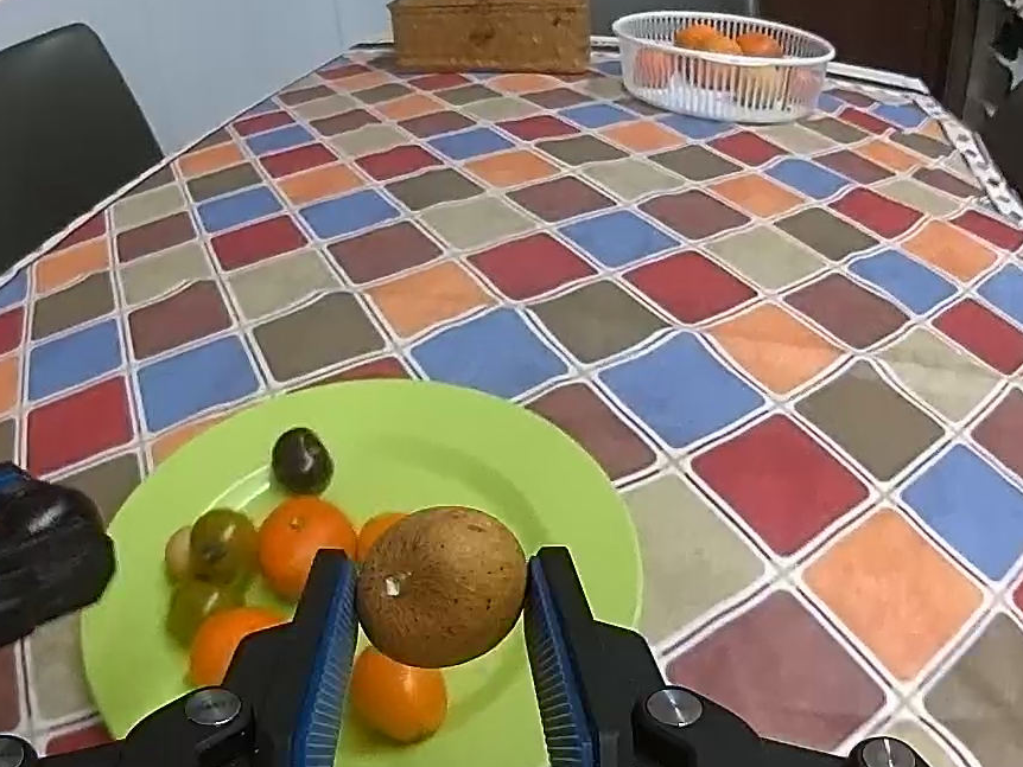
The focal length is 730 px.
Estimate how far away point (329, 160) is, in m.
0.661
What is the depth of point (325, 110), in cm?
79.5
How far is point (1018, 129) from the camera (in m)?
0.561
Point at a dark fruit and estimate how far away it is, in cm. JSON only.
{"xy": [300, 462], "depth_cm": 31.0}
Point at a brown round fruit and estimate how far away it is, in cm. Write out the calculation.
Position in the image: (439, 585)
Edges: (440, 507), (440, 668)
Apparent size = 668 − 507 = 161 px
Physical size ≈ 2.6 cm
Distance = focal length × physical size ÷ apparent size = 730 × 2.6 ÷ 161 = 11.8 cm
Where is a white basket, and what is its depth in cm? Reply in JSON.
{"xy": [729, 88], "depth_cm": 68.9}
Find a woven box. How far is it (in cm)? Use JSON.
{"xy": [504, 23], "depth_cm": 83.1}
